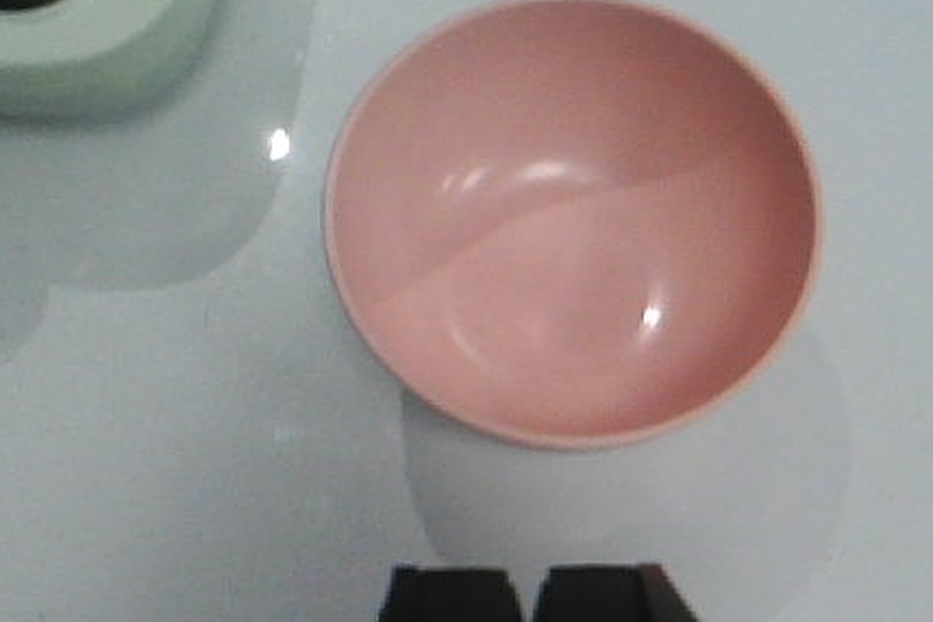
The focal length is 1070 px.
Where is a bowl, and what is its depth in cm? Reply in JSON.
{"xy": [570, 212], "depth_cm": 33.3}
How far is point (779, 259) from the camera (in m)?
0.299
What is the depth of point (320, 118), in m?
0.368
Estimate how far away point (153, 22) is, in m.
0.309
